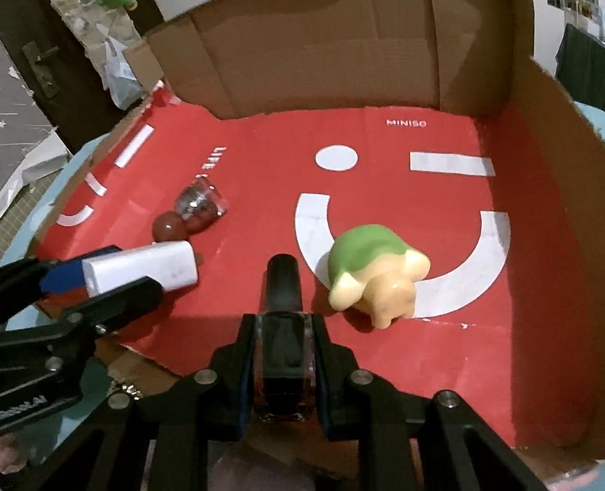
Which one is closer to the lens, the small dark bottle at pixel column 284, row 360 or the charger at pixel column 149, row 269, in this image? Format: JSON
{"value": "small dark bottle"}
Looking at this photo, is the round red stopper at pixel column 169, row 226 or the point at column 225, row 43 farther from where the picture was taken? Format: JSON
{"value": "point at column 225, row 43"}
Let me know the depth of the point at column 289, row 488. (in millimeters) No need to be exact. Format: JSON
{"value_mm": 82}
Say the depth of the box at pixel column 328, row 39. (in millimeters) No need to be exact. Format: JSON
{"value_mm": 199}
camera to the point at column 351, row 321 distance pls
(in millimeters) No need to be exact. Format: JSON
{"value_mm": 136}
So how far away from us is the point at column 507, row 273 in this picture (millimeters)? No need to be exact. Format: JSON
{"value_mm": 127}
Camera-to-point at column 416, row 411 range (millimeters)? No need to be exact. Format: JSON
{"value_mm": 68}
